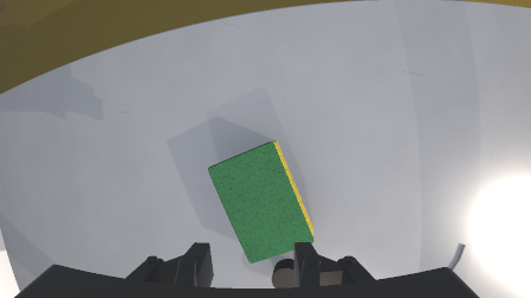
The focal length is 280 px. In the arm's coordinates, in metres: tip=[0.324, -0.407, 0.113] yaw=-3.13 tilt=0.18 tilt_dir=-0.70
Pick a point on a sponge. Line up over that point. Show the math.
Sponge: at (261, 202)
Where the gripper would land: (275, 208)
Gap right in the image ≈ -0.012 m
Gap up in the image ≈ 0.005 m
Image right, in the arm's axes = (cos(yaw), sin(yaw)) = (cos(-3.13), sin(-3.13)) = (-1.000, -0.012)
Image up, in the arm's axes = (-sin(yaw), cos(yaw)) = (0.012, -1.000)
Move = gap right × image right + gap up × image up = -0.012 × (-1.000, -0.012) + 0.005 × (0.012, -1.000) = (0.012, -0.005) m
Goal = tip + move = (0.324, -0.407) + (0.012, -0.005) = (0.336, -0.412) m
Length of the move = √(0.012² + (-0.005)²) = 0.013 m
Lined up already (within 0.02 m)? 0.013 < 0.02, so yes
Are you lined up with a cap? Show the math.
Cap: at (284, 274)
Where the gripper would land: (275, 208)
Gap right in the image ≈ 0.005 m
Gap up in the image ≈ -0.068 m
Image right, in the arm's axes = (cos(yaw), sin(yaw)) = (cos(-3.13), sin(-3.13)) = (-1.000, -0.012)
Image up, in the arm's axes = (-sin(yaw), cos(yaw)) = (0.012, -1.000)
Move = gap right × image right + gap up × image up = 0.005 × (-1.000, -0.012) + (-0.068) × (0.012, -1.000) = (-0.006, 0.068) m
Goal = tip + move = (0.324, -0.407) + (-0.006, 0.068) = (0.318, -0.339) m
Length of the move = √((-0.006)² + 0.068²) = 0.068 m
Lined up (within 0.02 m)? 0.068 ≥ 0.02, so no
